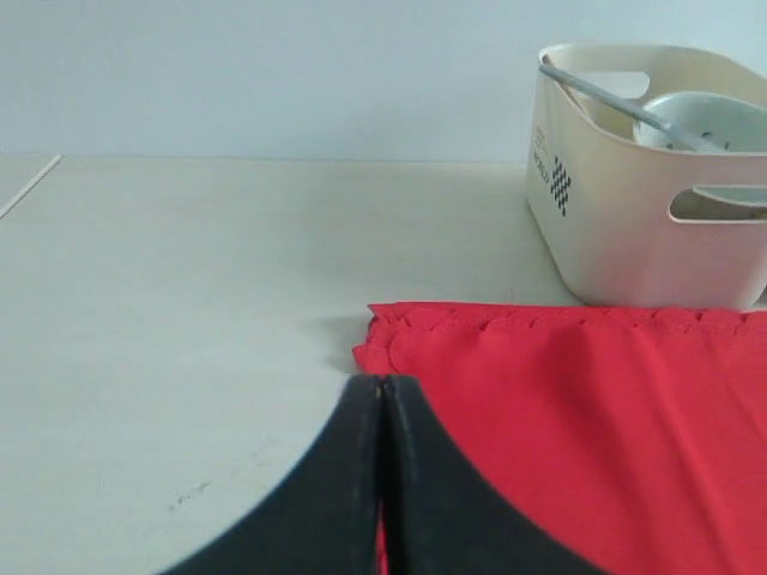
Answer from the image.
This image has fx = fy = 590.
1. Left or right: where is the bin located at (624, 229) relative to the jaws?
To grasp the bin, the jaws have to slide right.
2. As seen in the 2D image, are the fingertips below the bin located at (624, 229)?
Yes.
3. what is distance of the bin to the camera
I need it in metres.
The camera is separated from the bin by 0.409 meters.
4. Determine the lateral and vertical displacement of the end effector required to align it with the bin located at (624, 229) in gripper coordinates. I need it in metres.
To center the bin located at (624, 229) on the tool axis, the gripper moves 0.166 meters right and 0.051 meters down.
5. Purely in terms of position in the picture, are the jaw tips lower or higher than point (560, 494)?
The jaw tips are higher in the picture.
